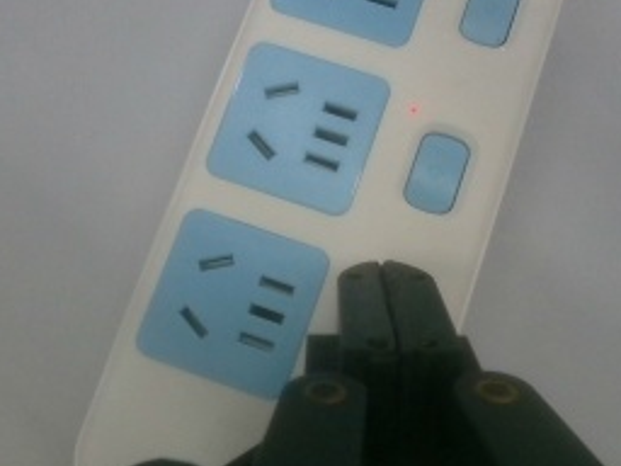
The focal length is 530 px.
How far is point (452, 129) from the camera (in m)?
0.119
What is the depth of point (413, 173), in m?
0.118
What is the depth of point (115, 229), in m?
0.148
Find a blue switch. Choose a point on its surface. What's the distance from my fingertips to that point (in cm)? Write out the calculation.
Where the fingertips would meet: pixel (375, 300), depth: about 11.2 cm
Blue switch: pixel (442, 154), depth: about 11.8 cm
Forward = object depth - fingertip depth = 11.8 - 11.2 = 0.6 cm
Right of the fingertips: about 1.6 cm
Down from the fingertips: about -3.2 cm
Total distance = sqrt(forward^2 + right^2 + down^2) = sqrt(0.6^2 + 1.6^2 + (-3.2)^2) = 3.6 cm
